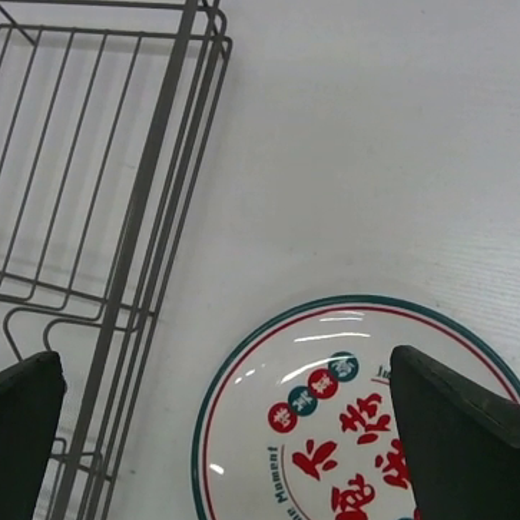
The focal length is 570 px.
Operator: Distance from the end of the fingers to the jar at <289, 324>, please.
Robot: I can't see the jar here.
